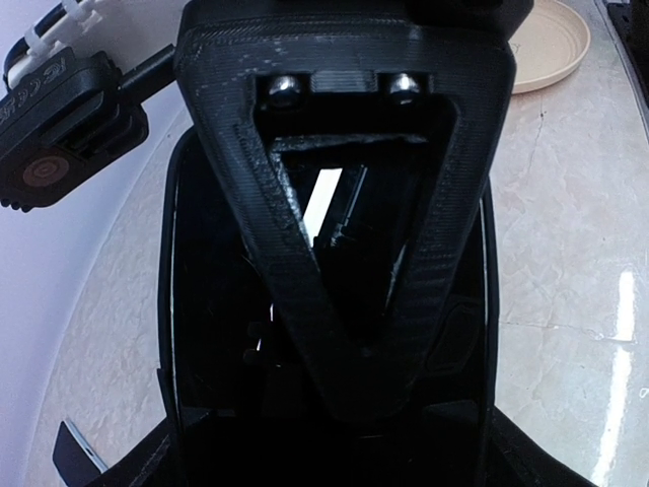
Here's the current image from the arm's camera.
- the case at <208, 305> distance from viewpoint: 7.0 cm
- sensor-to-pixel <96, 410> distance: 34.4 cm
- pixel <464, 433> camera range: 6.8 cm
